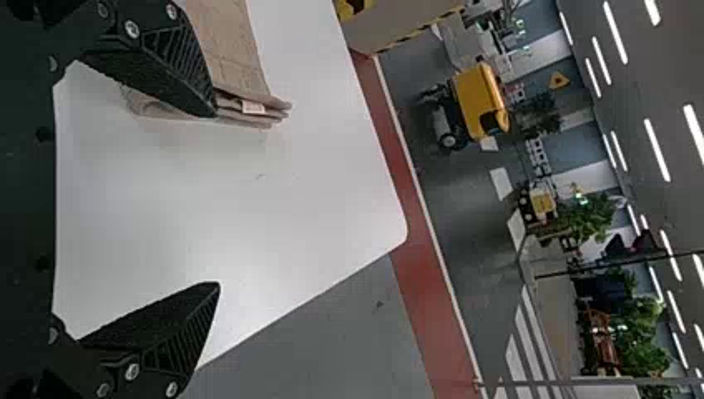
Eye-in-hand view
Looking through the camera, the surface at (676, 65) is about 475.9 centimeters away.
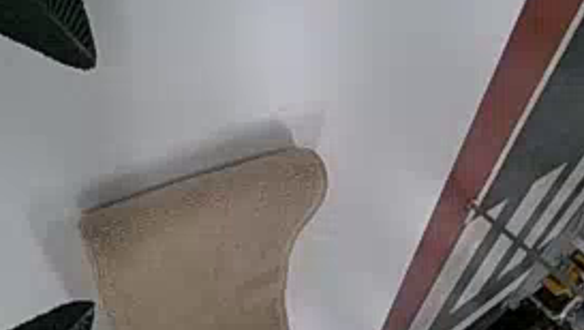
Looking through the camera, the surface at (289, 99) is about 34.0 centimeters away.
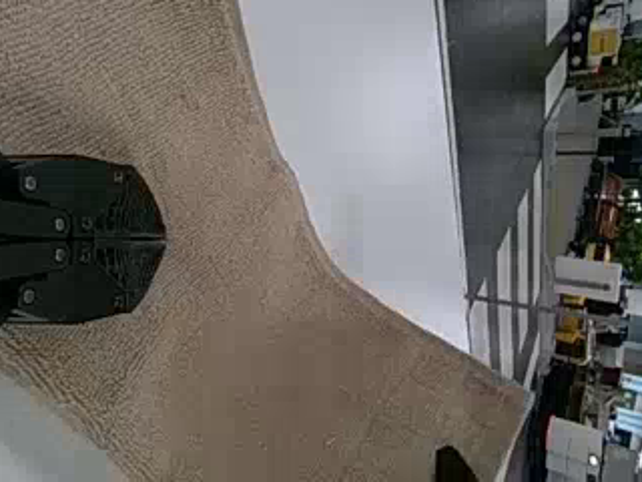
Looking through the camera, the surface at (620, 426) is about 887.0 centimeters away.
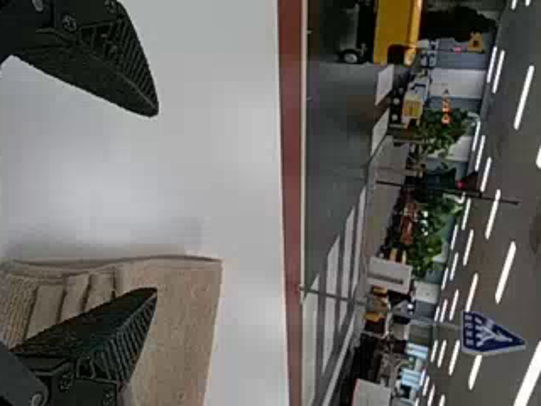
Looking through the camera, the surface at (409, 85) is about 886.4 centimeters away.
